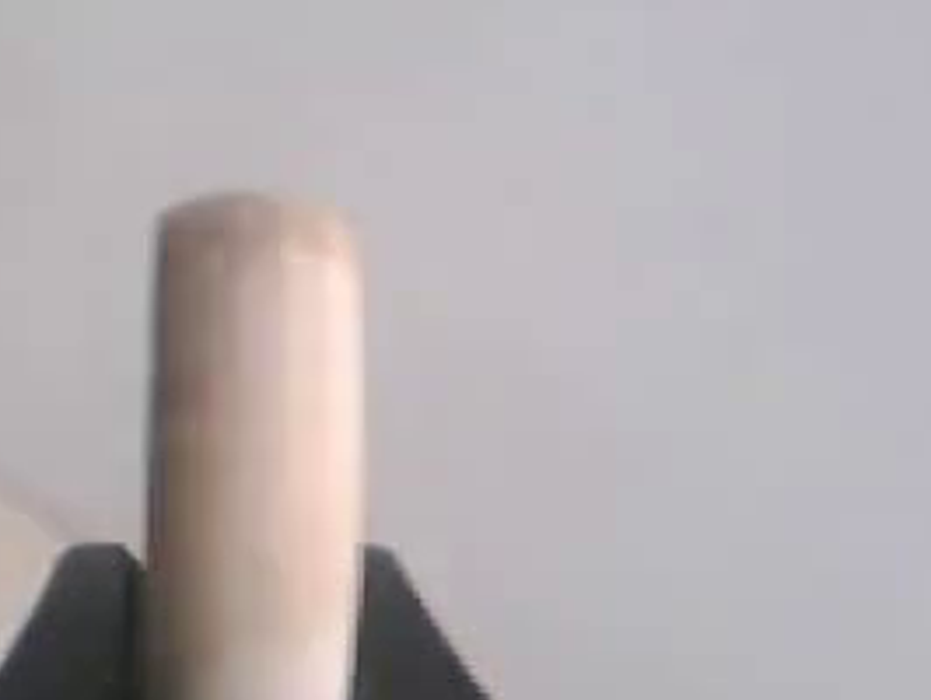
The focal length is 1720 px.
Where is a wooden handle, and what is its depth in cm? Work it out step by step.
Position in the image: (260, 288)
Endpoints: (144, 647), (350, 653)
Size in the image = sqrt((350 - 144)^2 + (653 - 647)^2) = 206 px
Physical size ≈ 1.1 cm
Depth = focal length * physical size / size in the image = 1720 * 1.1 / 206 = 9.2 cm
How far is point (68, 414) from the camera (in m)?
0.61
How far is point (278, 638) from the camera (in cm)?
8.8
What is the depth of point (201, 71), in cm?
53.7
